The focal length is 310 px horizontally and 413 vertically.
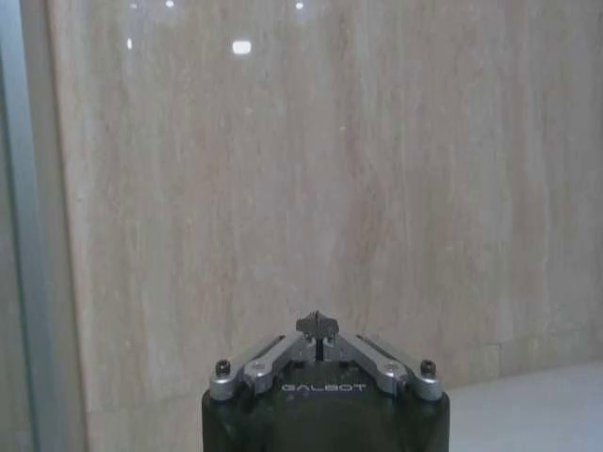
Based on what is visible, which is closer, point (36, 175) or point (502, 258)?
point (36, 175)

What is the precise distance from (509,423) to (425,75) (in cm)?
33.3

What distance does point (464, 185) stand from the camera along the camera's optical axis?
43.8cm

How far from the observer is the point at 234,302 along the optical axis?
15.56 inches

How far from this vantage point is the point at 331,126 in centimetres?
40.6

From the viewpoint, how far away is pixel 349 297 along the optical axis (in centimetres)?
42.2

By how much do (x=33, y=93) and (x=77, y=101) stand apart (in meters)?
0.041

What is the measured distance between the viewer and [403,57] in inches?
16.64

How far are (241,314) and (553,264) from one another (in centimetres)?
46.5

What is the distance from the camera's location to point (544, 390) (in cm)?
36.1

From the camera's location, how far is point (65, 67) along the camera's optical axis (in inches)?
13.94

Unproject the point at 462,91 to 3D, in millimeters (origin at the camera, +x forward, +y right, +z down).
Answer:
(435, 223, -148)

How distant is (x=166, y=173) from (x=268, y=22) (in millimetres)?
194

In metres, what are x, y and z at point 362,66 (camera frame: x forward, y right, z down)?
(0.414, 0.077, -0.166)

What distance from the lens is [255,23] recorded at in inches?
15.43

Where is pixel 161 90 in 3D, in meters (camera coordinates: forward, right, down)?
(0.372, -0.174, -0.127)

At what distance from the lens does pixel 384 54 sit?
0.418 meters

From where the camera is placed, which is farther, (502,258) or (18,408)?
(502,258)

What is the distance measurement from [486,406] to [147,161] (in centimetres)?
45.0

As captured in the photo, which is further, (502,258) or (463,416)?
(502,258)
